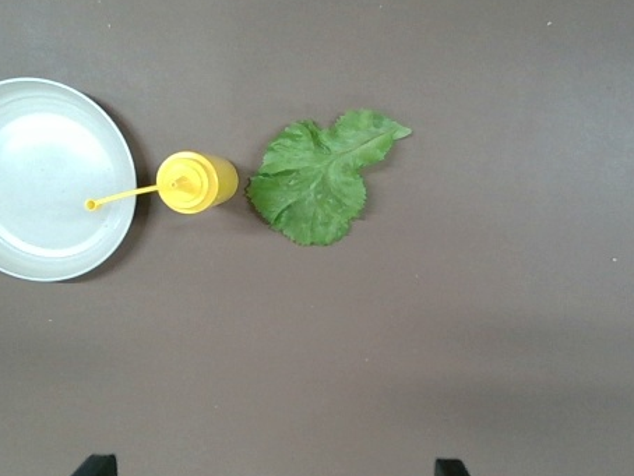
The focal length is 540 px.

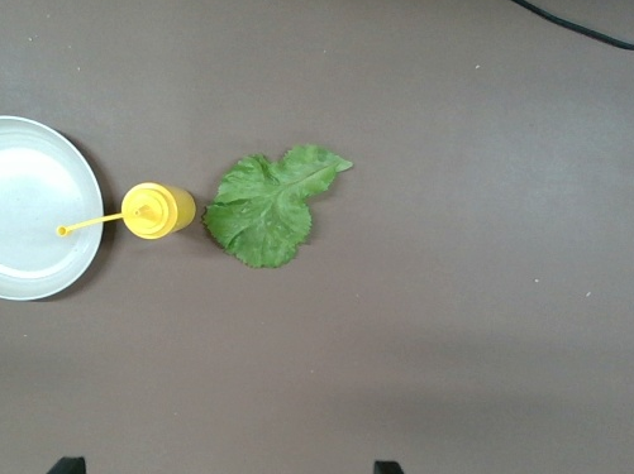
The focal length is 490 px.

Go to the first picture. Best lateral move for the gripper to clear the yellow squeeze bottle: right.
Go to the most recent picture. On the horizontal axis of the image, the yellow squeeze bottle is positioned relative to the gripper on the left.
